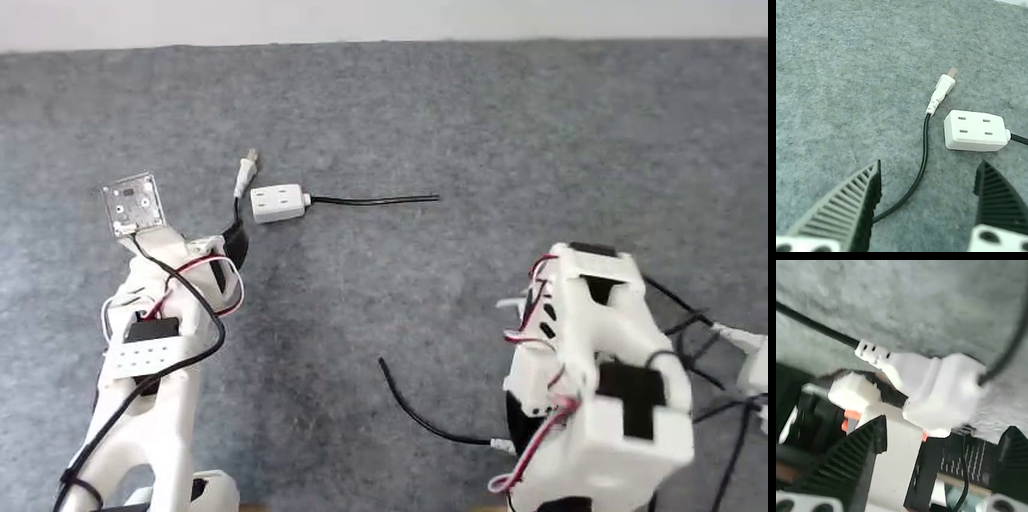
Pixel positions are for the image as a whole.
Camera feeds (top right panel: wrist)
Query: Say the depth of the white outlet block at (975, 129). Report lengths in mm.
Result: Roughly 186 millimetres.
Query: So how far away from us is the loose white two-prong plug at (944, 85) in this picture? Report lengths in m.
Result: Looks like 0.209 metres.
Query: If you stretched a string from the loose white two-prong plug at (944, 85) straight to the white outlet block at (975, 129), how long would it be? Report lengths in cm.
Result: That's roughly 5.0 centimetres.
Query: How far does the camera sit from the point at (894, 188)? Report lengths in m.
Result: Looks like 0.175 metres.
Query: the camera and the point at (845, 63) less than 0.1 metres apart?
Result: nope
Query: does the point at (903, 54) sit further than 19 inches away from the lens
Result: nope
